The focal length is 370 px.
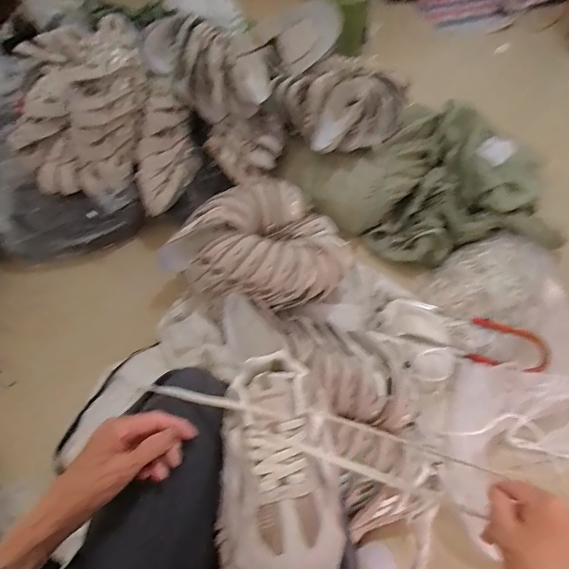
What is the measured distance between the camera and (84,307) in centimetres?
104.5

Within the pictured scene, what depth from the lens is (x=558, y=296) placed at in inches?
34.42

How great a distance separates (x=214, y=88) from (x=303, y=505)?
40.02 inches

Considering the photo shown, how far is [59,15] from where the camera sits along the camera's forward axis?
1.643m

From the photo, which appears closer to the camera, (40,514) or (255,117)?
(40,514)

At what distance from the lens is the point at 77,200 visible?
3.324 feet

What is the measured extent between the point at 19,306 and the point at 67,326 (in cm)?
14.6

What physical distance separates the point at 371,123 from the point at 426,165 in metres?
0.220

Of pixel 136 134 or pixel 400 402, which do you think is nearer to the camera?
pixel 400 402

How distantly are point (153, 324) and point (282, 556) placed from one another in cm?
76.8

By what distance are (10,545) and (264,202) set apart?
2.746 ft

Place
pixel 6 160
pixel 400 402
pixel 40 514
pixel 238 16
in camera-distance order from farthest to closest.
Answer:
pixel 238 16 → pixel 6 160 → pixel 400 402 → pixel 40 514

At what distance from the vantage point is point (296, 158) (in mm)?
1102

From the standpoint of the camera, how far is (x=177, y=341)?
0.917 metres

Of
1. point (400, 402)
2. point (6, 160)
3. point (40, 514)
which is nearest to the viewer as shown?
point (40, 514)

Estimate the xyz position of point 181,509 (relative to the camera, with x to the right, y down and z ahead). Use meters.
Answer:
(-0.112, 0.243, 0.401)

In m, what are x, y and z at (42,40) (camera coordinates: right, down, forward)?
(-0.682, -0.688, 1.005)

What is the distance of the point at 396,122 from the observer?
1.081 metres

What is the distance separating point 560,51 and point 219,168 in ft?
5.344

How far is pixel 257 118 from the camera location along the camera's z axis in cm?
117.0

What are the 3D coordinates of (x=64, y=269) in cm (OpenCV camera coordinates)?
(-65.4, -4.5, 107.7)

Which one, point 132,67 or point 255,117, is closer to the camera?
point 132,67

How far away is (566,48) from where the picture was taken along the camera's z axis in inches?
64.15
